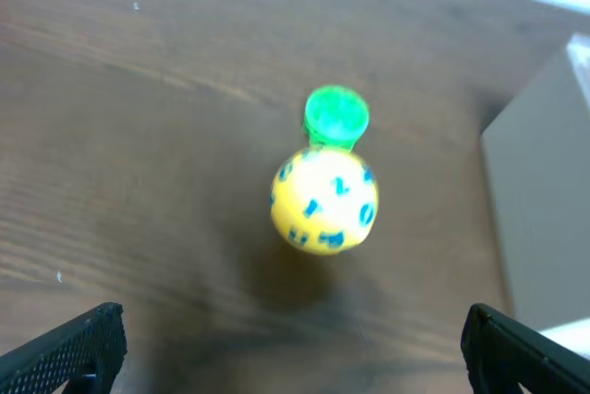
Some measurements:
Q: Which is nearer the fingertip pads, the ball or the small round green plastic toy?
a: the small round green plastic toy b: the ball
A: b
